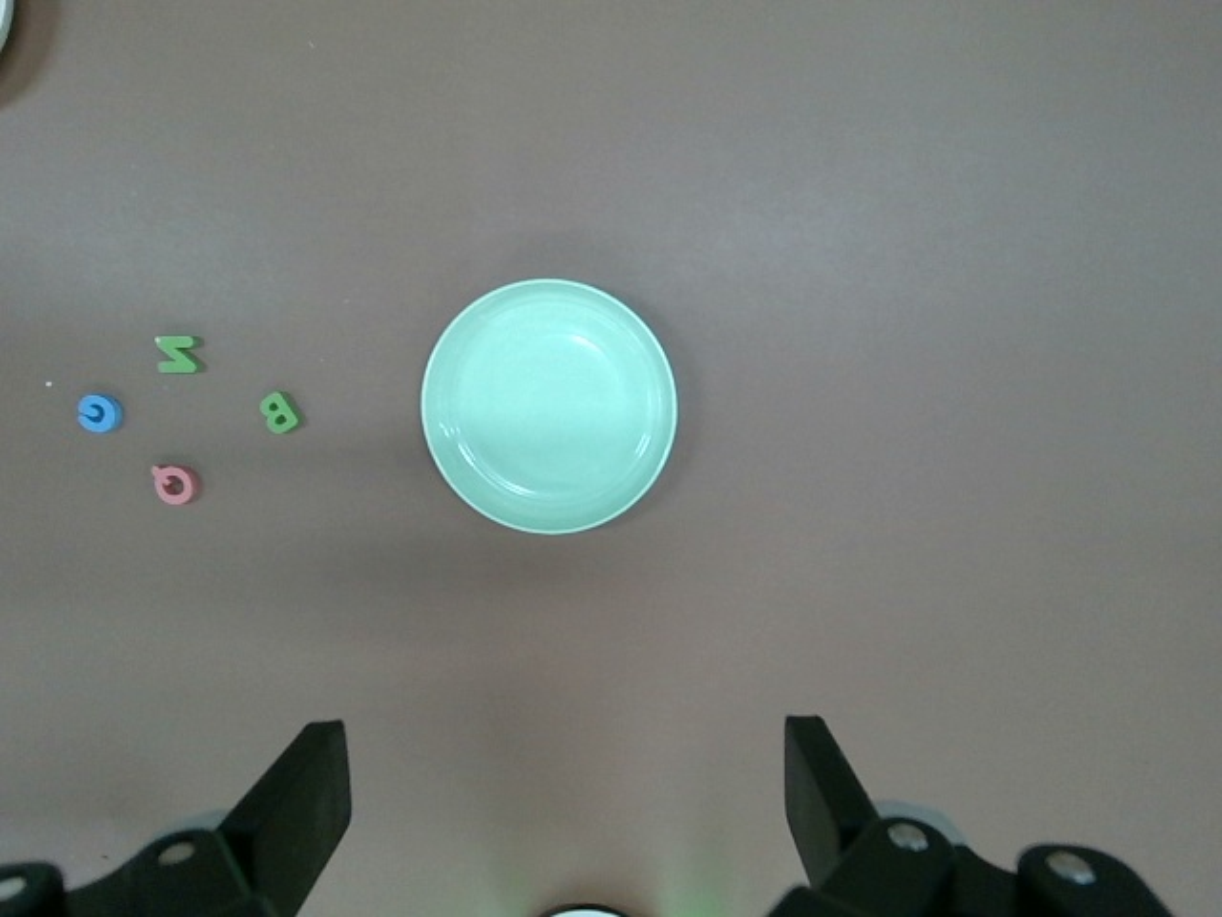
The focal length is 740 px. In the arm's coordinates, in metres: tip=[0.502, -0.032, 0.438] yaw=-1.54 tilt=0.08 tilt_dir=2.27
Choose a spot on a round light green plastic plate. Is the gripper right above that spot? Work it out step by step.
Round light green plastic plate: at (548, 405)
Going straight down, the gripper lands at: (632, 445)
Error right in the picture ~ -0.067 m
Error up in the picture ~ 0.031 m
Picture right, in the arm's axes = (cos(yaw), sin(yaw)) = (cos(-1.54), sin(-1.54)) = (0.031, -1.000)
Picture up, in the arm's axes = (-sin(yaw), cos(yaw)) = (1.000, 0.031)
Move = error right * picture right + error up * picture up = -0.067 * (0.031, -1.000) + 0.031 * (1.000, 0.031) = (0.029, 0.068) m
Goal = tip + move = (0.502, -0.032) + (0.029, 0.068) = (0.531, 0.036) m
Length of the move = sqrt(0.029**2 + 0.068**2) = 0.074 m
Lined up (within 0.02 m)? 0.074 >= 0.02, so no
